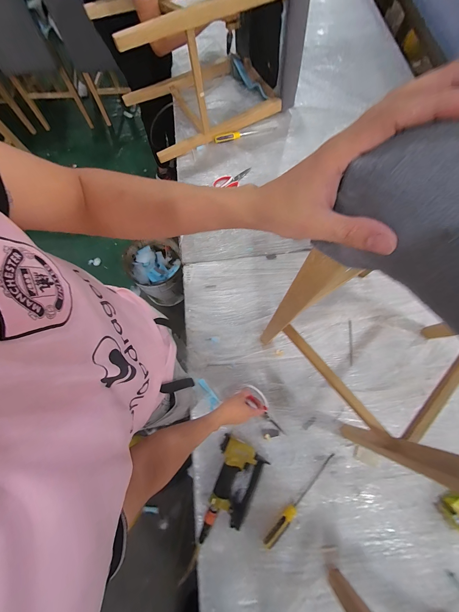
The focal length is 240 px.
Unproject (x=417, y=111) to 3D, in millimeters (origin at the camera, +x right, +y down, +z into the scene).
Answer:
(115, -118, 147)

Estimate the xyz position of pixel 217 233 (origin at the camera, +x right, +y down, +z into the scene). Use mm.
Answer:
(-45, -276, 922)

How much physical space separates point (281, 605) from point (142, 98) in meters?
1.916

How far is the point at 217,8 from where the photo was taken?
2.476ft

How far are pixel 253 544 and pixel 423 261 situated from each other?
810 millimetres

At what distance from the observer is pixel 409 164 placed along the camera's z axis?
153mm

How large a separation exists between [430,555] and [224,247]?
1.056 meters

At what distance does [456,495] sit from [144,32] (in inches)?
61.80

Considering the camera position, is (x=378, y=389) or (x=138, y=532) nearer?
(x=378, y=389)

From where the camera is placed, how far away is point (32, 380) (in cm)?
16.5

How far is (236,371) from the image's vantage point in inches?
30.45

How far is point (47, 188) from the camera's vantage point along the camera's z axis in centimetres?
23.9

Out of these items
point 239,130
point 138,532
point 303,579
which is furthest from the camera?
point 138,532

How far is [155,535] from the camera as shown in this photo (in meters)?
1.257

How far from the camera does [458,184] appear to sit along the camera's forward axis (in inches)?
5.51

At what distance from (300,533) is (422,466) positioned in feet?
1.414

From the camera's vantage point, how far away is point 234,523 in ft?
2.101

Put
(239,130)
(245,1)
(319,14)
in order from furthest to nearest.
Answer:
(319,14) > (239,130) > (245,1)

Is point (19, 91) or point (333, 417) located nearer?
point (333, 417)

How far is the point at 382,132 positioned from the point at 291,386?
2.310 ft

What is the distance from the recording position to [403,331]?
80.7cm

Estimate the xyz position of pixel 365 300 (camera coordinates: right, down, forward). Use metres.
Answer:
(0.463, -0.020, 0.824)
